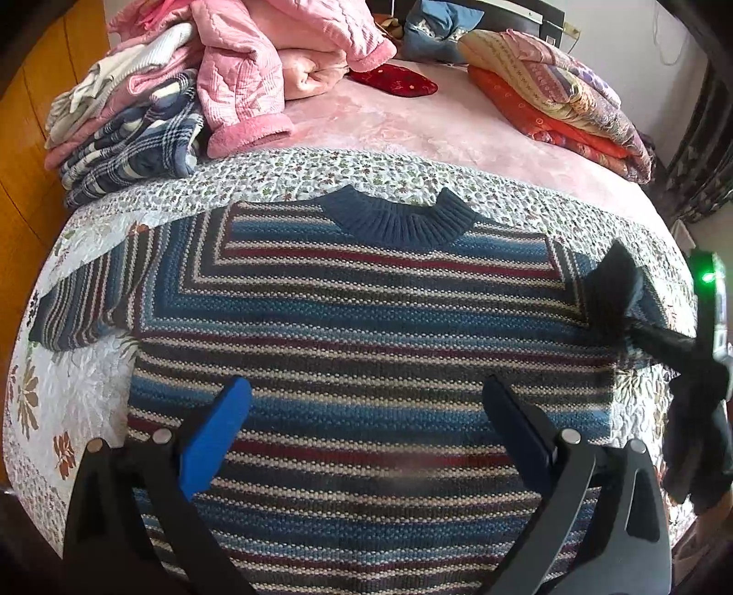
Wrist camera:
Input: Give me the range from the camera to the pink blanket seen at (412, 133). Report lengths in mm. Roughly is fine.
Output: 464
Input: Is the point at (330, 394) at less than 90 mm from the camera?
Output: no
Input: How much greater is the camera distance to the point at (247, 82) than to the point at (259, 417)? Report lengths in mm. Roughly is fine.
Output: 153
Input: What's the length of the vector from the pink blanket seen at (412, 133) to the point at (437, 174)? Report lengths in mm. Roughly is fine.
Output: 152
Input: I'd like the distance from the camera to the point at (384, 476). Report lengths in mm. Roughly is fine.
Output: 187
Input: Can you tell how far the point at (372, 447) is from the camera? Report lengths in mm. Roughly is fine.
Output: 199
Input: Along the viewing direction, how far away is the point at (314, 284)? Report lengths in mm. Roughly is fine.
Output: 269
